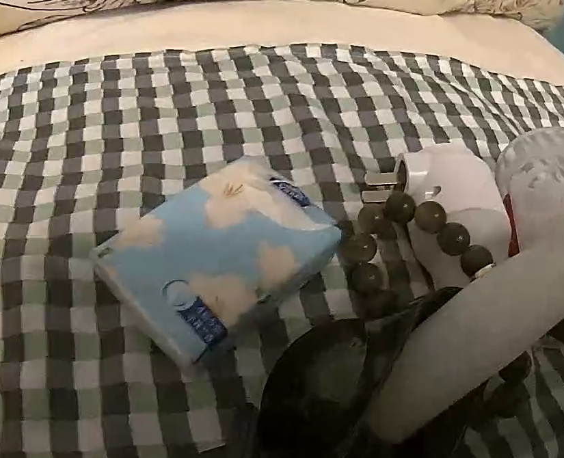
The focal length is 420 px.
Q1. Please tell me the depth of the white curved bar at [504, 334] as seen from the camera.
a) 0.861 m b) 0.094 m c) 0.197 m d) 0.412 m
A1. b)

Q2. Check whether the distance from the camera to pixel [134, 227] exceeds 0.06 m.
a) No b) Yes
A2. b)

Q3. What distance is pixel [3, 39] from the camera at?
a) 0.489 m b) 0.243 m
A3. b)

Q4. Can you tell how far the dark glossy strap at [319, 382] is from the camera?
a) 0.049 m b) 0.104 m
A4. b)

